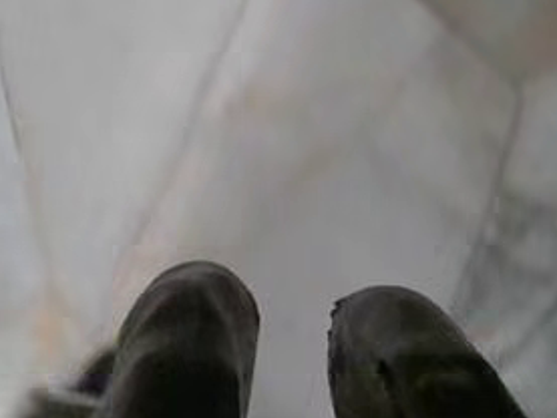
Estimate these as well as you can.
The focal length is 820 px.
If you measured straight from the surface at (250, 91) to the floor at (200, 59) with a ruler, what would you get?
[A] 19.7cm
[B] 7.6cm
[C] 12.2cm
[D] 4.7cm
D
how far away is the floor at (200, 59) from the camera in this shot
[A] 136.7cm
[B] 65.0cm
B
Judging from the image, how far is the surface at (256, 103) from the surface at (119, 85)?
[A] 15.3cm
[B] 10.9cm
B
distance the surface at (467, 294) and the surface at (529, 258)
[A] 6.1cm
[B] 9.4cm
A
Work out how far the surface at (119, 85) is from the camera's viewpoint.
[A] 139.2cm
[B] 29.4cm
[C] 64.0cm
C
